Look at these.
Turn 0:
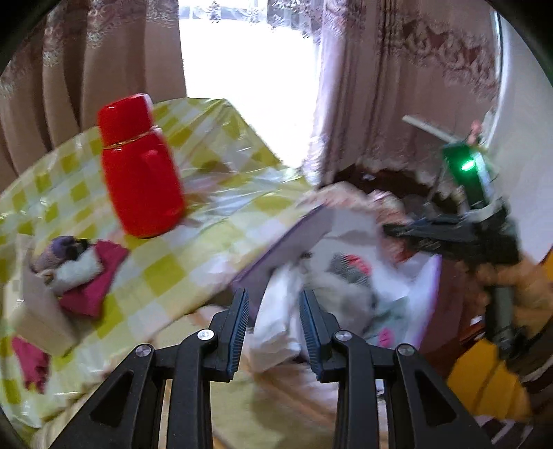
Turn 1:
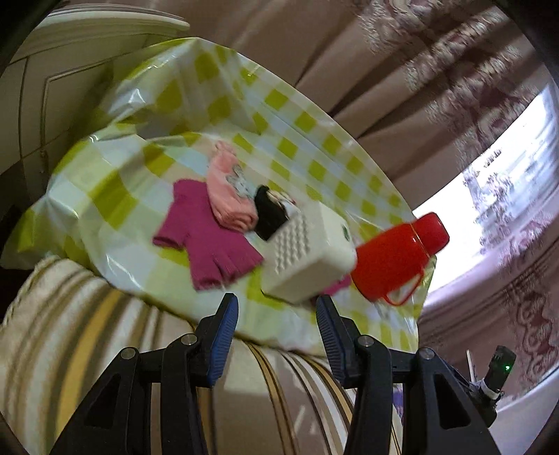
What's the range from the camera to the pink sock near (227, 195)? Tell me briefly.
Maybe 29.2 cm.
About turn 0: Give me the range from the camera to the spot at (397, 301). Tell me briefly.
That's 31.4 cm.
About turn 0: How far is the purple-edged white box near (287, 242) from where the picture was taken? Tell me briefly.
I'd estimate 33.0 cm.
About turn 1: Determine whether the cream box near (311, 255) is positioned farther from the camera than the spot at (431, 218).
No
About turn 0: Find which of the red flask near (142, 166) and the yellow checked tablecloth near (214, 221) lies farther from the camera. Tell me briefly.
The farther one is the yellow checked tablecloth.
